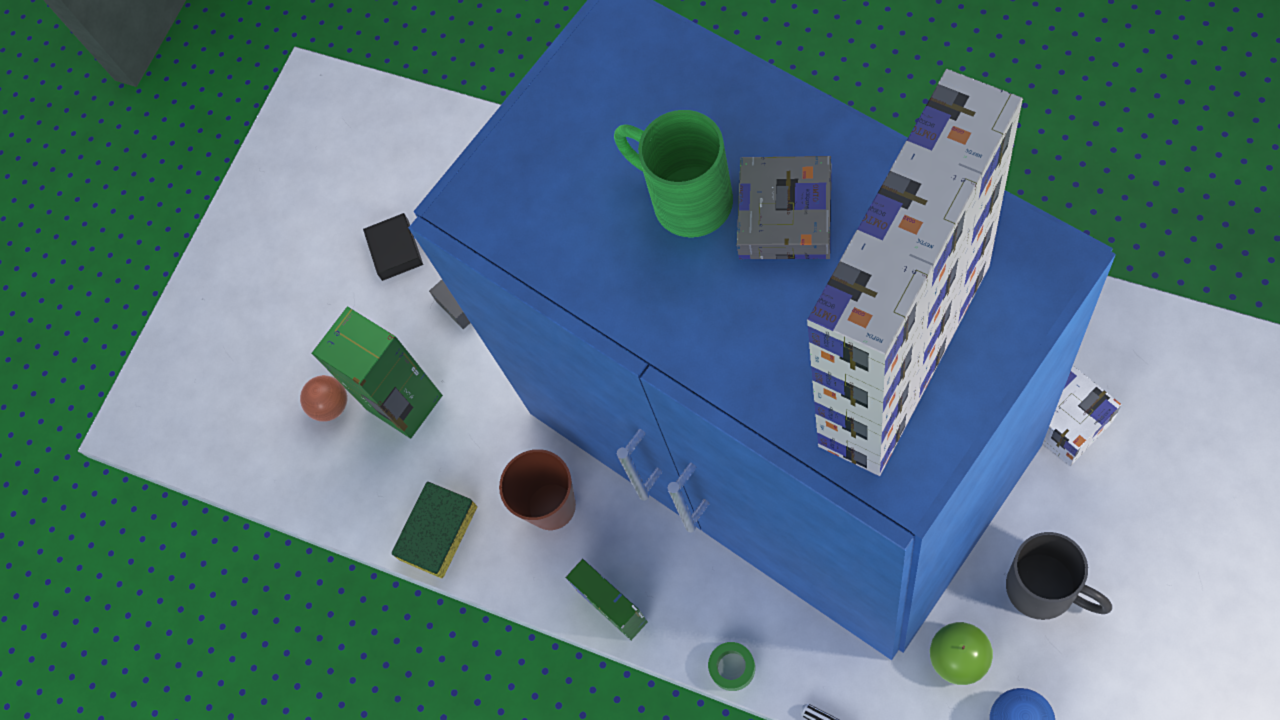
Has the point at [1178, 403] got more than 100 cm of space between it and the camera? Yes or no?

Yes

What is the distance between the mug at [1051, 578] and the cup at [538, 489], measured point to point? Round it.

59 cm

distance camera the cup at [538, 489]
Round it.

168 cm

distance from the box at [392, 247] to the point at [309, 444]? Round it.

27 cm

